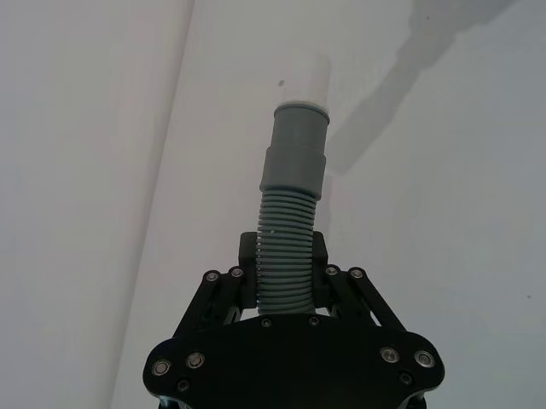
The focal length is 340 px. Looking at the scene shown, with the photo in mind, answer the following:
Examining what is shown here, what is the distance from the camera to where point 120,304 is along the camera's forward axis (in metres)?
0.342

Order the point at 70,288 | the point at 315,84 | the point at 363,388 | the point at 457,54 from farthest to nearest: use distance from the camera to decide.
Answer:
the point at 70,288 → the point at 315,84 → the point at 457,54 → the point at 363,388

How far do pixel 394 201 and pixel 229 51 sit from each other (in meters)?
0.277

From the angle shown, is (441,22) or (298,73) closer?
(441,22)

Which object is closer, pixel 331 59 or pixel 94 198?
pixel 331 59

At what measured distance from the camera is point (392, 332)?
11.1cm

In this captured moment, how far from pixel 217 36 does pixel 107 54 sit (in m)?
0.140

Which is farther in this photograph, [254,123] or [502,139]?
[254,123]

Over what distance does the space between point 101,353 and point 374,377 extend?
1.075 feet

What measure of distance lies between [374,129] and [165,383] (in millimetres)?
214

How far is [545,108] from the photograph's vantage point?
0.191 meters

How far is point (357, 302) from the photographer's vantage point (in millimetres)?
139

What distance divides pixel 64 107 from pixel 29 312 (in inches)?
8.47

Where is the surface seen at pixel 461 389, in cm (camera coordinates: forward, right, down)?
(16.7, 9.5, 9.2)

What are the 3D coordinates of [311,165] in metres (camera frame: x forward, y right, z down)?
(0.157, 0.018, -0.019)

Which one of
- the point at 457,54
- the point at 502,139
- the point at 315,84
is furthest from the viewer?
the point at 315,84

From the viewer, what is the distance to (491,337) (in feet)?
0.551

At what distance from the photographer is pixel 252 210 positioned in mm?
283

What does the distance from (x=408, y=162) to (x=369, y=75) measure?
0.287 feet

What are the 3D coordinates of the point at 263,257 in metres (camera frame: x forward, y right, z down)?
(0.155, -0.004, 0.024)

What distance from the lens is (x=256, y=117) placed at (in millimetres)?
323

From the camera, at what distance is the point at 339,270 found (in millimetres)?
152

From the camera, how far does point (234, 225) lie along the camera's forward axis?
289mm
